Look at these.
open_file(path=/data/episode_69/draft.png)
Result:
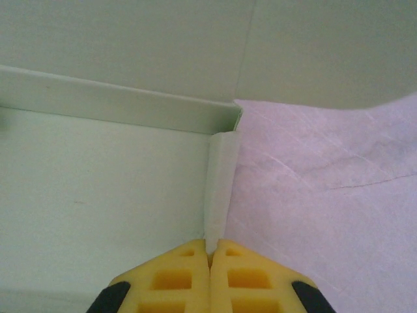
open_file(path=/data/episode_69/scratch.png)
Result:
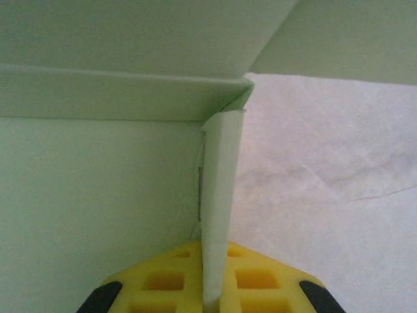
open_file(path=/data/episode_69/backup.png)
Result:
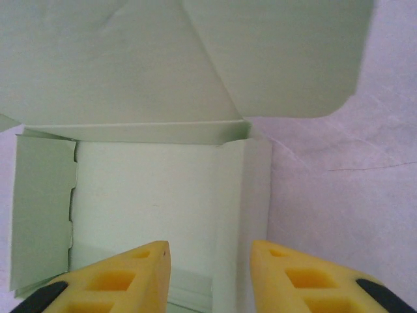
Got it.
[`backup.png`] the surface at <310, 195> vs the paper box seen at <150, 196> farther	The paper box seen at <150, 196>
